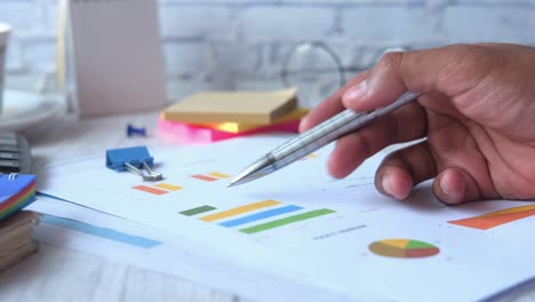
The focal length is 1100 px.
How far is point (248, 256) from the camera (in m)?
0.49
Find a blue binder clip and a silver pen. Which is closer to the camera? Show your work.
Blue binder clip: pixel (133, 161), depth: about 62.2 cm
Silver pen: pixel (314, 140), depth: about 56.0 cm
Depths: 56.0 < 62.2
Answer: silver pen
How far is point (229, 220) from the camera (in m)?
0.53
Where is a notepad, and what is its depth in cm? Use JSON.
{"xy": [233, 106], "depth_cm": 71.9}
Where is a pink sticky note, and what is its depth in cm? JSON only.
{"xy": [215, 134], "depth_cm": 69.3}
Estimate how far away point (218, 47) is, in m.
0.87
